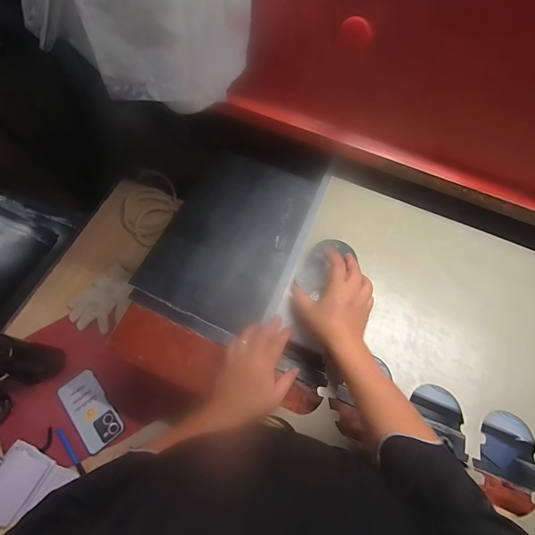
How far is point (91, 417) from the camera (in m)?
0.67
